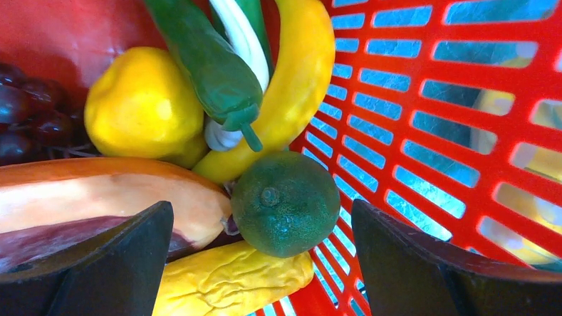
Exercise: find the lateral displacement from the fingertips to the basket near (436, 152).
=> Right by 8.2 cm.
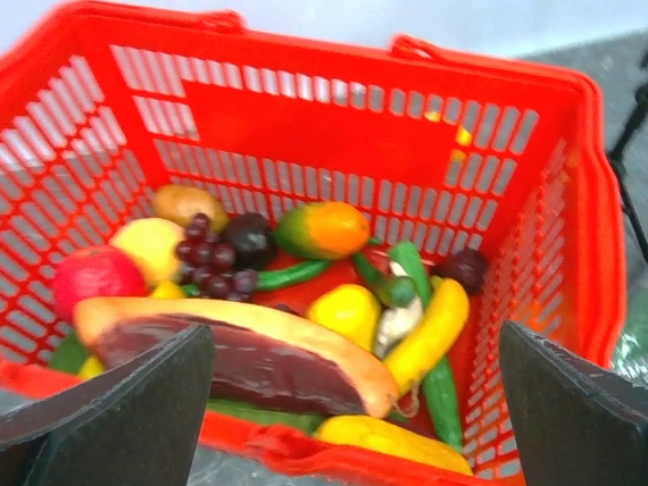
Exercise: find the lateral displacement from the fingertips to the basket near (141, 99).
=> Left by 20.9 cm.
